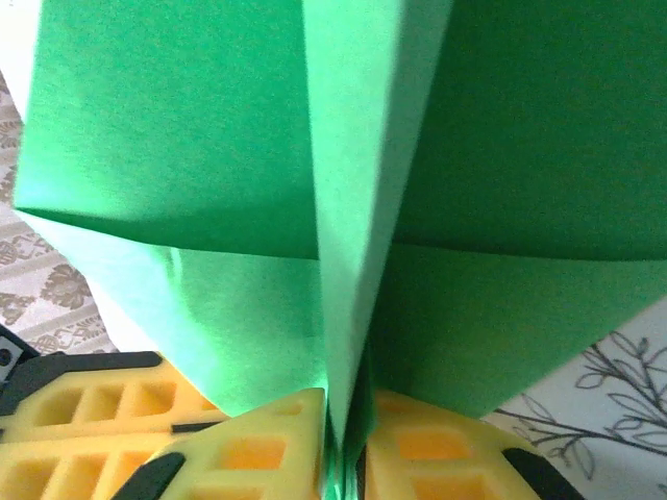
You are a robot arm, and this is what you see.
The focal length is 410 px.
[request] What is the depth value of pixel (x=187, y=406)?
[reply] ~0.104 m
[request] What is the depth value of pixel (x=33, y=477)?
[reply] ~0.094 m
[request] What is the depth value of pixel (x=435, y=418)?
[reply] ~0.073 m
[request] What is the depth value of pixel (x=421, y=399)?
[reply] ~0.079 m
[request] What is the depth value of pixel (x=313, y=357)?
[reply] ~0.085 m
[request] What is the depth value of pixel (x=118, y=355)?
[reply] ~0.117 m
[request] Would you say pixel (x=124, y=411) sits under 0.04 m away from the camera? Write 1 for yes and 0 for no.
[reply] 0
